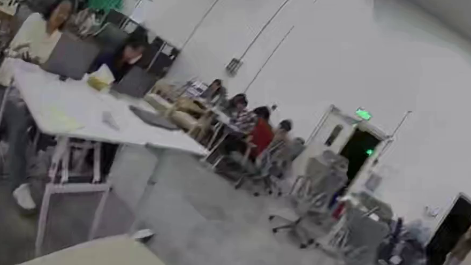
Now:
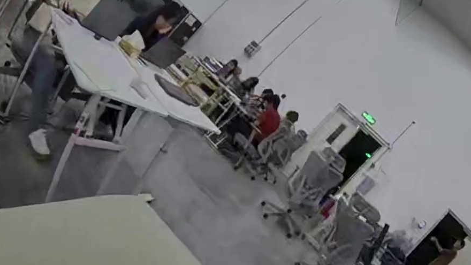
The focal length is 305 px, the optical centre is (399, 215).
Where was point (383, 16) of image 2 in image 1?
[360, 10]
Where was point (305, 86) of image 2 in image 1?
[294, 93]
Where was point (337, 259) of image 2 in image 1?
[355, 262]
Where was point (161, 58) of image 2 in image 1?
[136, 88]
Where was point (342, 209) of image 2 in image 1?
[351, 210]
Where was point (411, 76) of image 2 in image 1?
[399, 65]
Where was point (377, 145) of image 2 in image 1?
[377, 140]
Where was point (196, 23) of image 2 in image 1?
[173, 51]
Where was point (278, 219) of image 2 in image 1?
[288, 231]
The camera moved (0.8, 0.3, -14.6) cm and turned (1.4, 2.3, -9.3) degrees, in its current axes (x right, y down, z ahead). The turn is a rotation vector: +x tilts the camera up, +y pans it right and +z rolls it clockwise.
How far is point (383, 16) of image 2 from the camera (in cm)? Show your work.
Same point in image 1: (360, 10)
Lens distortion: too large to triangulate
Depth by eye ≈ 618.7 cm
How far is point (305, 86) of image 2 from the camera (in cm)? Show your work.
Same point in image 1: (294, 93)
Lens distortion: too large to triangulate
Depth by eye ≈ 628.7 cm
